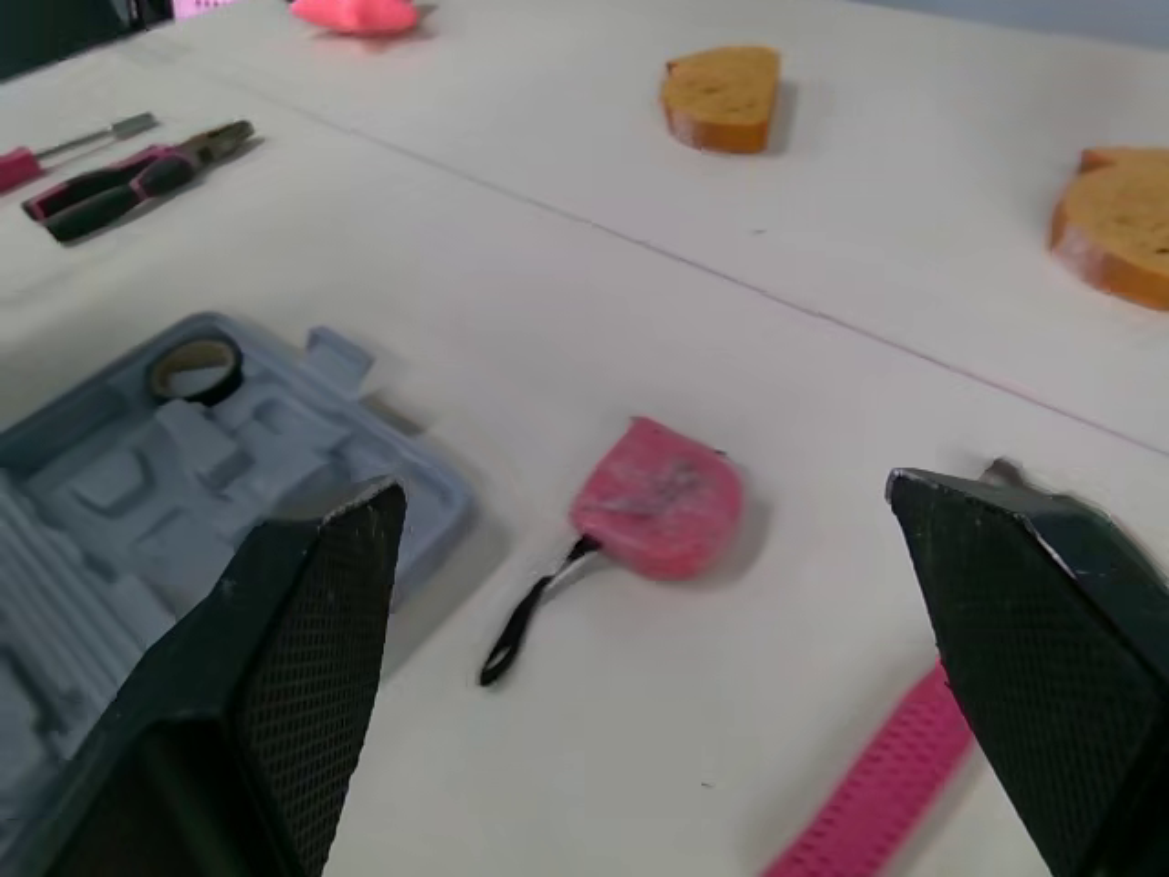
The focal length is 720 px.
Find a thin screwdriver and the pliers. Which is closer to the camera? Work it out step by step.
Thin screwdriver: pixel (22, 165), depth ≈ 50.5 cm
Pliers: pixel (95, 200), depth ≈ 45.5 cm
Compare the depths: 45.5 < 50.5
Answer: pliers
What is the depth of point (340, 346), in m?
0.310
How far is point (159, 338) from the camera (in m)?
0.344
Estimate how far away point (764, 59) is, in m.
0.500
